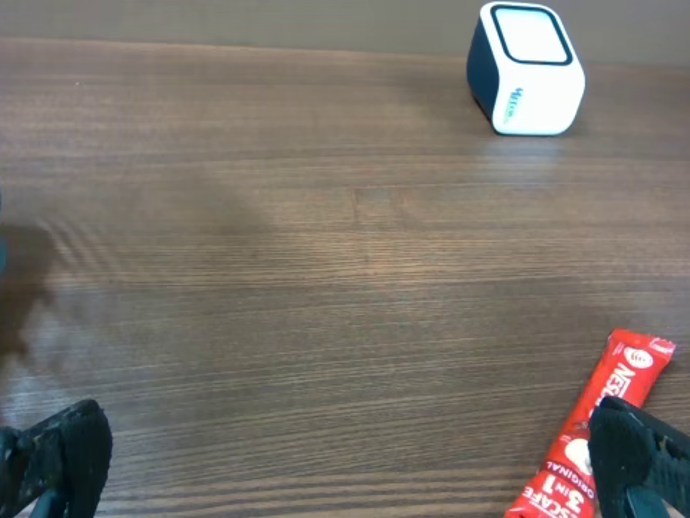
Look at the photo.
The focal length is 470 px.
When you look at this photo, can you tell me which of the two, point (197, 347) or point (233, 452), is positioned farther away from the camera that took it?
Options: point (197, 347) | point (233, 452)
Answer: point (197, 347)
please estimate depth for point (416, 107)
Options: 19.1 inches | 33.4 inches | 10.9 inches
Answer: 19.1 inches
Depth reading at point (305, 36)?
Options: 22.2 inches | 34.5 inches
Answer: 22.2 inches
Distance of point (71, 124) from the lens?
Options: 8.2 inches | 16.1 inches | 31.6 inches
Answer: 16.1 inches
